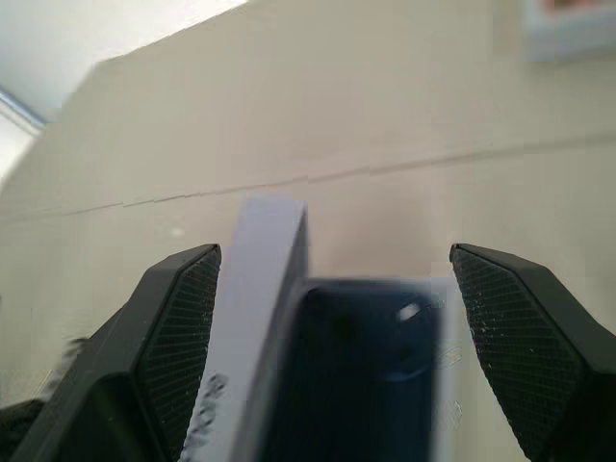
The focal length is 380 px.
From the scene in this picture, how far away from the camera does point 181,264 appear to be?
79mm

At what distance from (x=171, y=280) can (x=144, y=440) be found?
0.087ft

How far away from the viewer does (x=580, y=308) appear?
6.5cm

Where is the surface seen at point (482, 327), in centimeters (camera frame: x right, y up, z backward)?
(4.1, -2.2, -8.7)

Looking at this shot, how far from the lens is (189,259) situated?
0.082 meters

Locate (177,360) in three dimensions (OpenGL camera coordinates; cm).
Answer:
(-2.3, -2.3, -6.8)

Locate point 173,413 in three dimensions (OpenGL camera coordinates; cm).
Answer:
(-2.3, -3.2, -6.6)

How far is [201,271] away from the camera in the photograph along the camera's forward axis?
0.281ft

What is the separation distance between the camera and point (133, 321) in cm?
6.2

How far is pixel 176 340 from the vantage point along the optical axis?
2.68 inches

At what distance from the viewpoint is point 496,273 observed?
0.261 ft

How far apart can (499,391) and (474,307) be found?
1.9 centimetres

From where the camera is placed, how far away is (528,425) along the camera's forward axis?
0.224 ft

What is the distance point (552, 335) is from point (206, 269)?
0.070 m

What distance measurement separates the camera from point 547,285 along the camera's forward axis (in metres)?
0.070
